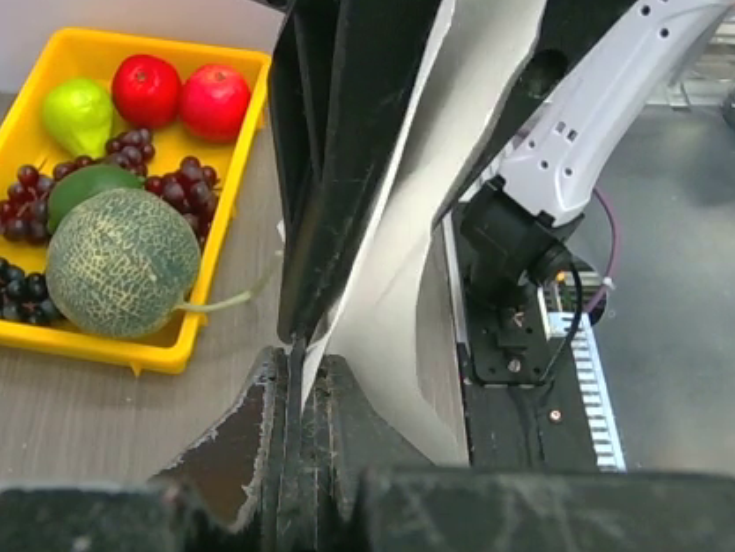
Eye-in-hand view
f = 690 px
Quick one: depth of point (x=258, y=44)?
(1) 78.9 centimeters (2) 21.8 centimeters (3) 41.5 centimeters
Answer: 1
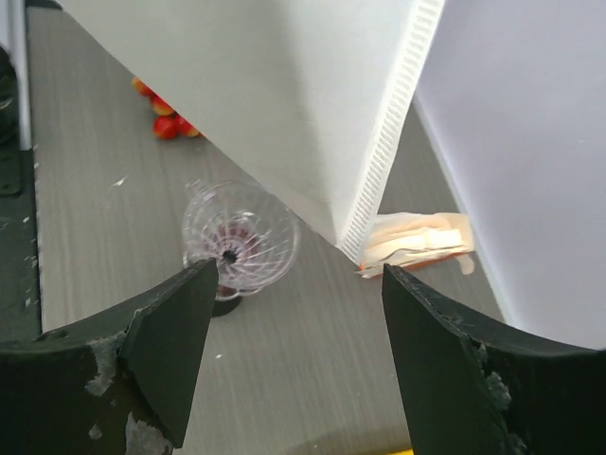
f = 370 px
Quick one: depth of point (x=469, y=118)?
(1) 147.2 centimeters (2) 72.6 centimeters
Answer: 2
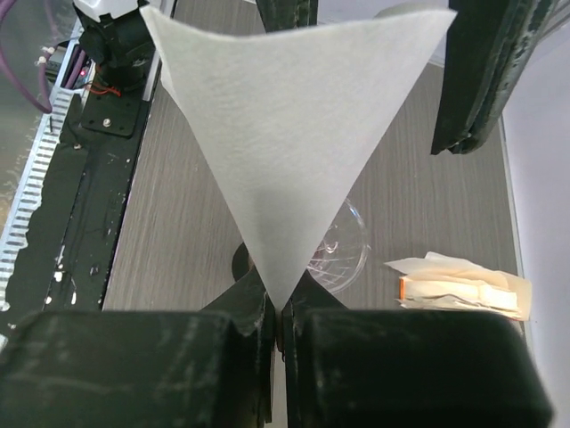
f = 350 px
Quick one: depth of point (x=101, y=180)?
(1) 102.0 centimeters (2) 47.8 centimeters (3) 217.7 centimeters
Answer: 2
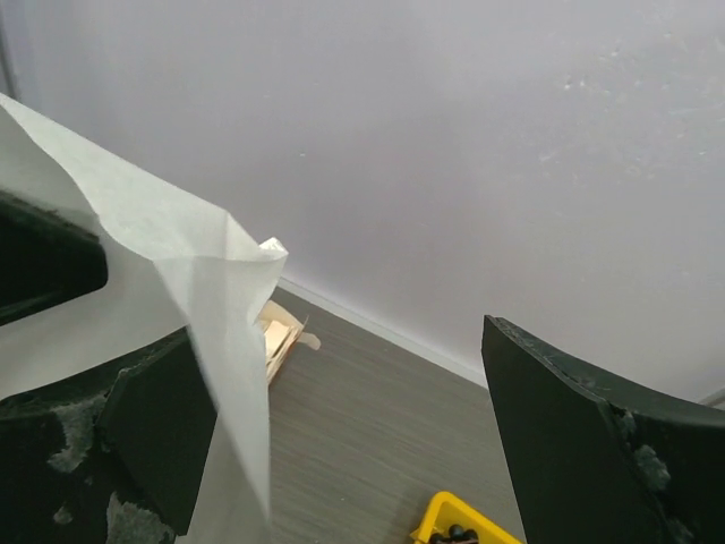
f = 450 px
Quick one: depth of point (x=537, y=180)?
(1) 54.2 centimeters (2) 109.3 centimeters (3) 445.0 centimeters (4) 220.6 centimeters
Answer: 1
